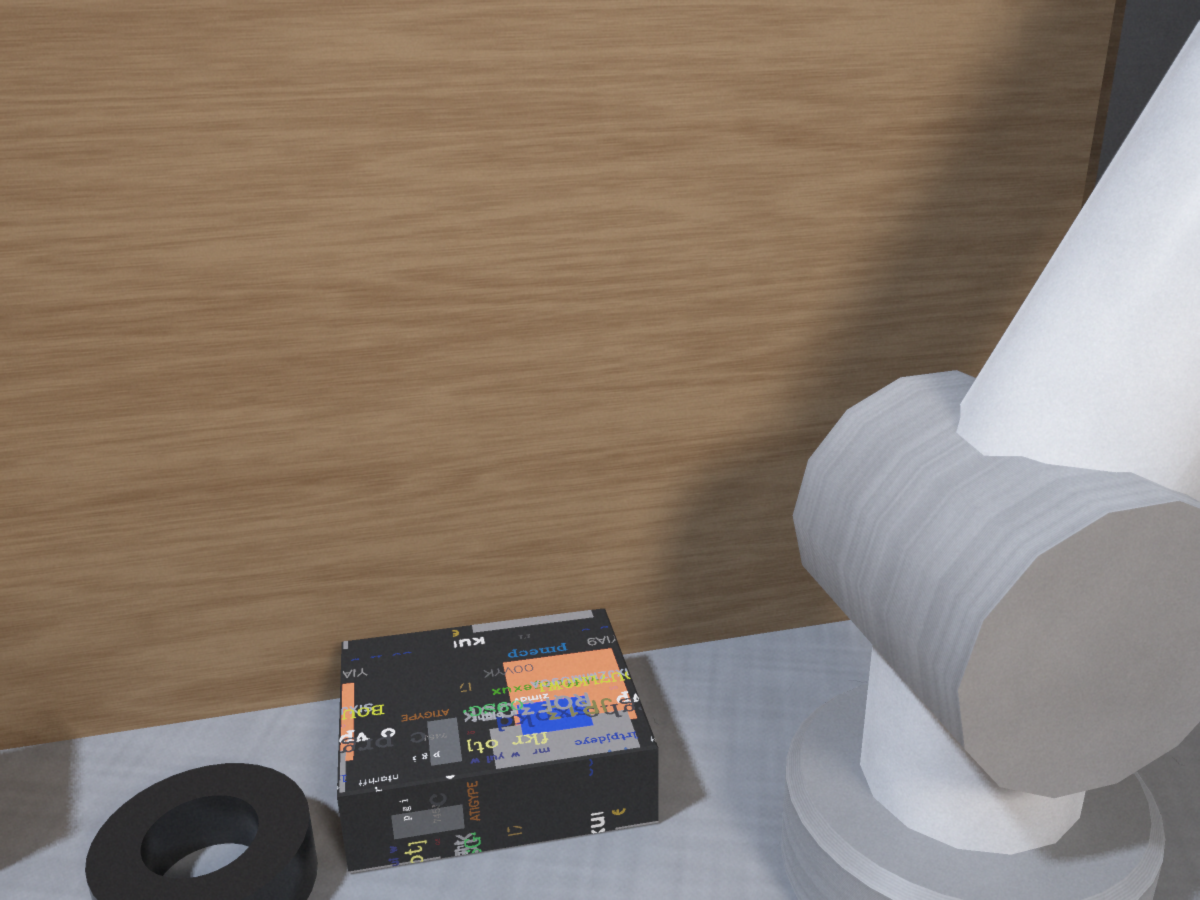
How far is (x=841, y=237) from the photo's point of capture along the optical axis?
14.30 inches

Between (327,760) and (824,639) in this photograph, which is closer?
(327,760)

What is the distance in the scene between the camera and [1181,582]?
0.753 ft

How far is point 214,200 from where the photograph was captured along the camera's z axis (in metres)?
0.31

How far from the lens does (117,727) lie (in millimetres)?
375

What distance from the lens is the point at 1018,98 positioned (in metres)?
0.36

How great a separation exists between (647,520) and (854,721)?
108 mm

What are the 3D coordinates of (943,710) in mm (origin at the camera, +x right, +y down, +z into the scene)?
(76, 58, 237)

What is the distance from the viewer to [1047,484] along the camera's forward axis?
23.0cm

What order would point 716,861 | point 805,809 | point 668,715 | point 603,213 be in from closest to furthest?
point 805,809
point 716,861
point 603,213
point 668,715

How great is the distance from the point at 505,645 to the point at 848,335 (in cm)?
16.3

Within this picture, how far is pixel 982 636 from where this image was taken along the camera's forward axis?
0.22 m

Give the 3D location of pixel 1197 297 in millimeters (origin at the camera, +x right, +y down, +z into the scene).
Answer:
(126, -32, 225)

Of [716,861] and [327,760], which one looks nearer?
[716,861]

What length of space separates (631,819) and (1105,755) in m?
0.14

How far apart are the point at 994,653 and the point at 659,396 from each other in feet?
0.56

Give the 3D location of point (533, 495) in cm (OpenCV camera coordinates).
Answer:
(-2.3, 1.6, 37.6)

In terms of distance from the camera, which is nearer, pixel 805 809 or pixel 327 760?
pixel 805 809

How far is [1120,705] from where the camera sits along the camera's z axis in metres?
0.24

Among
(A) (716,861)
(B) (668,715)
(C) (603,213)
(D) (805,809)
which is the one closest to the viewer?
(D) (805,809)

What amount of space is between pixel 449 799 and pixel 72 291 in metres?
0.19

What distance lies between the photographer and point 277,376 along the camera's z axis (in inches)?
13.30

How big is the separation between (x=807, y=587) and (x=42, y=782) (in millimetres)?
280
